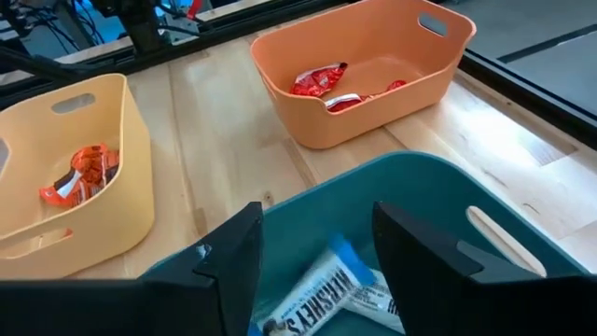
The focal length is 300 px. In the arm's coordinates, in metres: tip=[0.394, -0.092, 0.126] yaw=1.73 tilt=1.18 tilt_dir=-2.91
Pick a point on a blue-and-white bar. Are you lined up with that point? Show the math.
Blue-and-white bar: pixel (326, 289)
Where the gripper would land if lowered vertically: (348, 334)
Gap right in the image ≈ -0.011 m
Gap up in the image ≈ 0.020 m
Image right, in the arm's axes = (cos(yaw), sin(yaw)) = (cos(1.73), sin(1.73)) = (-0.159, 0.987)
Image up, in the arm's axes = (-sin(yaw), cos(yaw)) = (-0.987, -0.159)
Move = gap right × image right + gap up × image up = -0.011 × (-0.159, 0.987) + 0.020 × (-0.987, -0.159) = (-0.018, -0.014) m
Target = tip + move = (0.394, -0.092) + (-0.018, -0.014) = (0.376, -0.106) m
Distance to move = √((-0.018)² + (-0.014)²) = 0.023 m
Lined up (within 0.02 m)? 0.023 ≥ 0.02, so no
